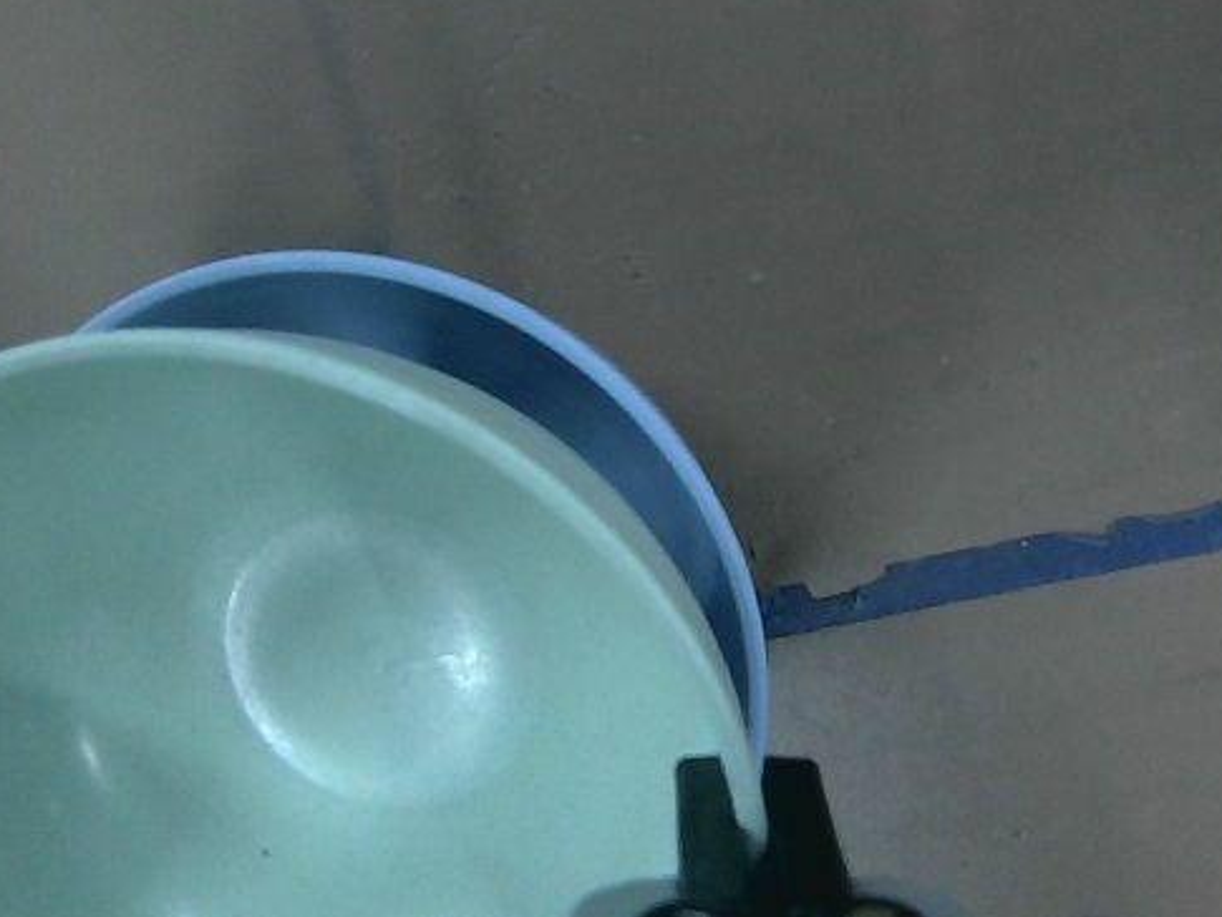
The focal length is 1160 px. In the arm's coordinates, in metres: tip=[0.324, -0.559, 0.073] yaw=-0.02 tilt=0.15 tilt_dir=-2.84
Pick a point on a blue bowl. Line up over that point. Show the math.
Blue bowl: at (429, 316)
Spot straight below the gripper: (766, 721)
Gap right in the image ≈ -0.062 m
Gap up in the image ≈ 0.069 m
Image right, in the arm's axes = (cos(yaw), sin(yaw)) = (cos(-0.02), sin(-0.02)) = (1.000, -0.020)
Image up, in the arm's axes = (-sin(yaw), cos(yaw)) = (0.020, 1.000)
Move = gap right · image right + gap up · image up = -0.062 · (1.000, -0.020) + 0.069 · (0.020, 1.000) = (-0.061, 0.070) m
Target = tip + move = (0.324, -0.559) + (-0.061, 0.070) = (0.263, -0.489) m
Length of the move = √((-0.061)² + 0.070²) = 0.093 m
Already lined up (within 0.02 m)? 0.093 ≥ 0.02, so no
